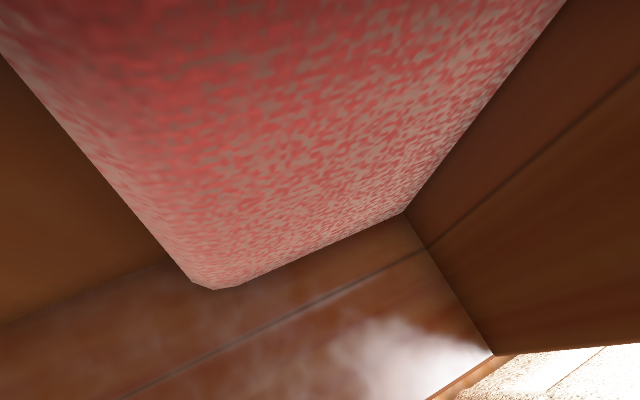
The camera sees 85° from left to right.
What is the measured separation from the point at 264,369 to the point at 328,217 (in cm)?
13.9

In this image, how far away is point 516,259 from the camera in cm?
25.2

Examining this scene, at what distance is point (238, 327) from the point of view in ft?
1.00

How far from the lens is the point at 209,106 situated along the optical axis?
11.7 cm

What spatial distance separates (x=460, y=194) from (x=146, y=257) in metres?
0.27

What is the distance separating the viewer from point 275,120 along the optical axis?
14.0 centimetres

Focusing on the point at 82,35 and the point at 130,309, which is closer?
the point at 82,35

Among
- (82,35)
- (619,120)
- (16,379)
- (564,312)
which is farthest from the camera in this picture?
(16,379)

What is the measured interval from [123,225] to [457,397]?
1.39 meters

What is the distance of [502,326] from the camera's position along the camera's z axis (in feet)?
0.96

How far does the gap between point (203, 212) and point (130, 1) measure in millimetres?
112

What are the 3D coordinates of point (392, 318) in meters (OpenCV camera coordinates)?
(0.067, 0.109, 0.323)

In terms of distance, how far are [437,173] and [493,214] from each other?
0.06 metres

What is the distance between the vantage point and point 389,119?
0.18 meters

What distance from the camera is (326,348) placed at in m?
0.30

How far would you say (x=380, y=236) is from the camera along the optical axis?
0.36m

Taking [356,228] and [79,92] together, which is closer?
[79,92]

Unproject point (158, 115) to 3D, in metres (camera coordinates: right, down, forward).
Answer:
(-0.051, -0.027, 0.112)

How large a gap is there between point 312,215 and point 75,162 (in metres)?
0.14

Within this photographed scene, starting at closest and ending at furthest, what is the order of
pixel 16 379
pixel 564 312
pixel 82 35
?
1. pixel 82 35
2. pixel 564 312
3. pixel 16 379

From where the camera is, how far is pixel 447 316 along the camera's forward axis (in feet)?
1.08

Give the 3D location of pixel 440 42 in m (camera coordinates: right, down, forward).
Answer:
(0.051, -0.066, 0.147)

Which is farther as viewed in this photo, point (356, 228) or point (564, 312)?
point (356, 228)
